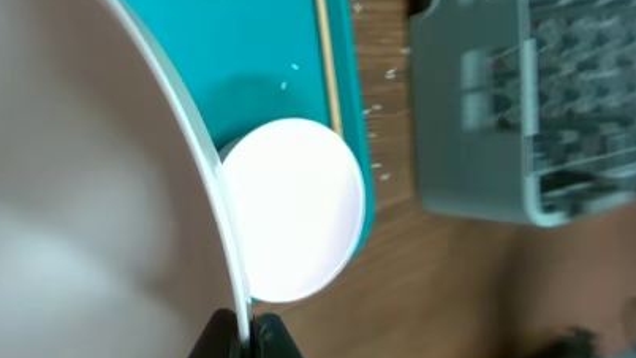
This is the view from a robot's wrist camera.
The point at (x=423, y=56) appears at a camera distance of 444 mm.
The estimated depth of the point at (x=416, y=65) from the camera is 451 mm.
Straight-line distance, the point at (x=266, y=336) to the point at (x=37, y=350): 86 mm.
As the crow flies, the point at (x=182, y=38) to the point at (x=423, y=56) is 211 mm.
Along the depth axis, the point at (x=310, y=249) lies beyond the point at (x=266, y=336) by 289 mm.
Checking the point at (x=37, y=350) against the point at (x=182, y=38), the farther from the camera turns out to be the point at (x=182, y=38).
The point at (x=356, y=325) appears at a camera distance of 446 mm.
